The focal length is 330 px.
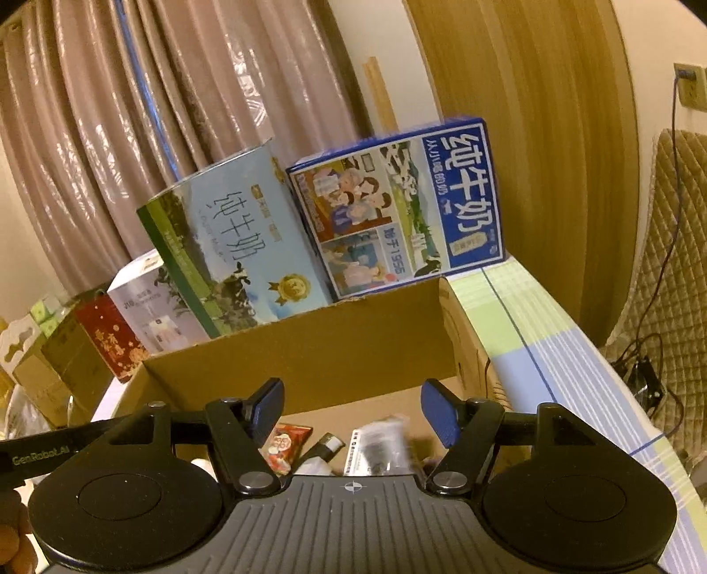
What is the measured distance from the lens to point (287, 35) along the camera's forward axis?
94.9cm

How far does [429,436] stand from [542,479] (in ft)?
0.85

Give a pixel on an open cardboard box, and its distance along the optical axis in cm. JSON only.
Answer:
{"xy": [309, 353], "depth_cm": 31.1}

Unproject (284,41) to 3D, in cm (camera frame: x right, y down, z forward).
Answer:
(-26.1, -103.2, 96.5)

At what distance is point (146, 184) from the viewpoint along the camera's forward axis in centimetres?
116.3

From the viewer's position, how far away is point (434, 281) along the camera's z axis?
0.894 feet

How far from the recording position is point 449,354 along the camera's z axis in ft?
1.05

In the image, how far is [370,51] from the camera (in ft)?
2.20

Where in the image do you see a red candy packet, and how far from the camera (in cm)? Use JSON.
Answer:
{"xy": [285, 446], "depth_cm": 31.2}

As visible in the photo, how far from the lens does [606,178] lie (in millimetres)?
512

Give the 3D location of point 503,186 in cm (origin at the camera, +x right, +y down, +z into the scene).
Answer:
(26.9, -21.4, 51.7)

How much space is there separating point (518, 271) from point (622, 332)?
451mm

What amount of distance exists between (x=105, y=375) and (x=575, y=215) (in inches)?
63.71

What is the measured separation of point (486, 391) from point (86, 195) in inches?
66.82

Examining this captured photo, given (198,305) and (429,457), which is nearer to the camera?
(429,457)

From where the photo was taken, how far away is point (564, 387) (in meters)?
0.28

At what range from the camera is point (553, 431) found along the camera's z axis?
68mm

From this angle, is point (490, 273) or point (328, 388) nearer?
point (328, 388)

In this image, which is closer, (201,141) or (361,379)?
(361,379)
